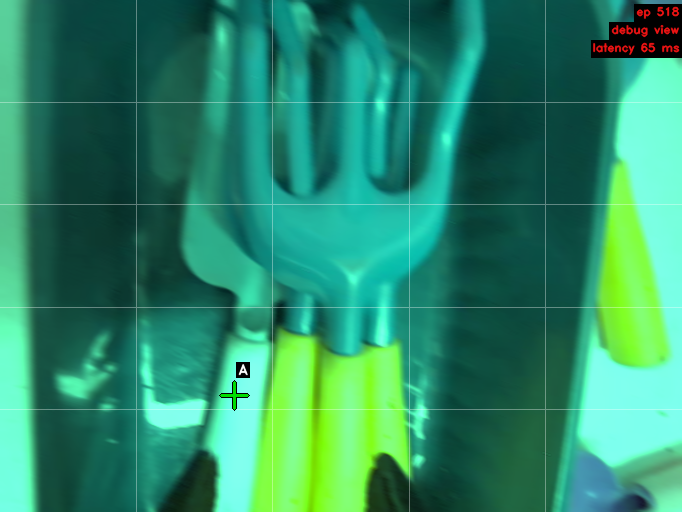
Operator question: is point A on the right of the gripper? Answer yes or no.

No

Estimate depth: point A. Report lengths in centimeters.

15.1 centimeters

